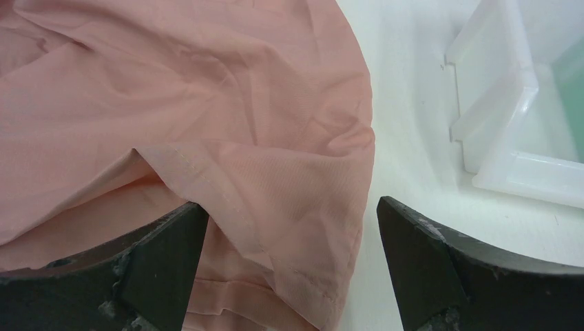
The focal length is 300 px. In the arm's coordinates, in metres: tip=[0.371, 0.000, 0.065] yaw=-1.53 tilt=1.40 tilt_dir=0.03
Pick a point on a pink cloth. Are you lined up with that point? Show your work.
Pink cloth: at (179, 100)
Spot straight below the gripper: (290, 219)
Gap right in the image ≈ -0.084 m
Gap up in the image ≈ 0.099 m
Image right, in the arm's axes = (cos(yaw), sin(yaw)) = (cos(-1.53), sin(-1.53)) = (0.041, -0.999)
Image up, in the arm's axes = (-sin(yaw), cos(yaw)) = (0.999, 0.041)
Move = gap right × image right + gap up × image up = -0.084 × (0.041, -0.999) + 0.099 × (0.999, 0.041) = (0.095, 0.088) m
New position = tip + move = (0.371, 0.000) + (0.095, 0.088) = (0.466, 0.088) m
Length of the move = √(0.095² + 0.088²) = 0.129 m
Lined up (within 0.02 m)? 0.129 ≥ 0.02, so no
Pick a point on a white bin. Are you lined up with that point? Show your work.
White bin: at (516, 51)
Spot straight below the gripper: (290, 219)
Gap right in the image ≈ 0.139 m
Gap up in the image ≈ 0.093 m
Image right, in the arm's axes = (cos(yaw), sin(yaw)) = (cos(-1.53), sin(-1.53)) = (0.041, -0.999)
Image up, in the arm's axes = (-sin(yaw), cos(yaw)) = (0.999, 0.041)
Move = gap right × image right + gap up × image up = 0.139 × (0.041, -0.999) + 0.093 × (0.999, 0.041) = (0.099, -0.135) m
New position = tip + move = (0.371, 0.000) + (0.099, -0.135) = (0.470, -0.135) m
Length of the move = √(0.099² + (-0.135)²) = 0.167 m
Lined up (within 0.02 m)? 0.167 ≥ 0.02, so no
